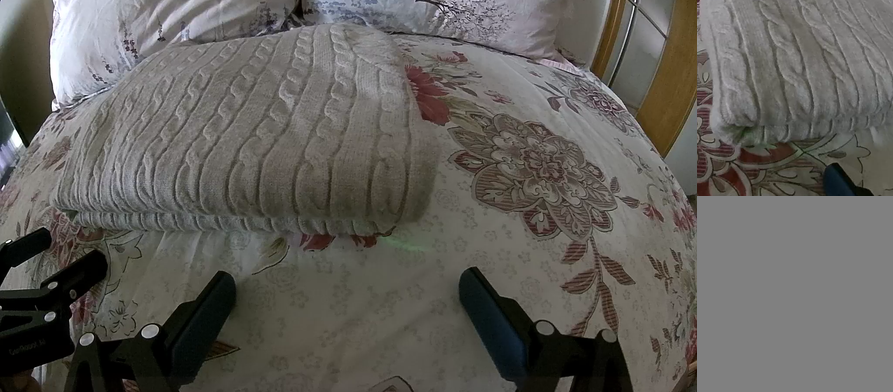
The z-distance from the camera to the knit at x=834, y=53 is 0.120 m.
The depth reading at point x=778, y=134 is 0.114 m.
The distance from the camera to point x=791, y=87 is 0.104 m.
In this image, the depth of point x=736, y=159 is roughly 0.112 m.
